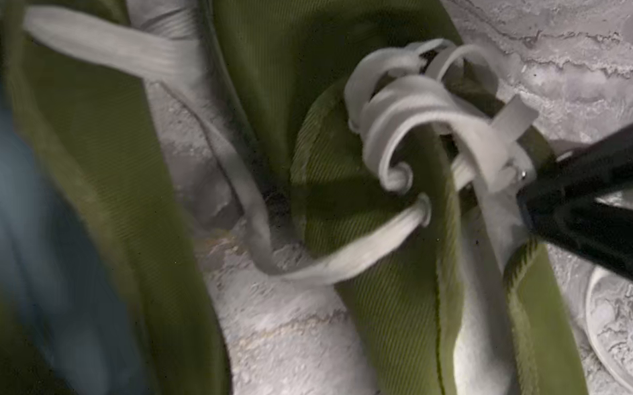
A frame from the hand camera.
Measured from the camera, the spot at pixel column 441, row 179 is 131 mm away.
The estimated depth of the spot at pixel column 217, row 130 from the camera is 189 mm.
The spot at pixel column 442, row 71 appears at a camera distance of 139 mm.
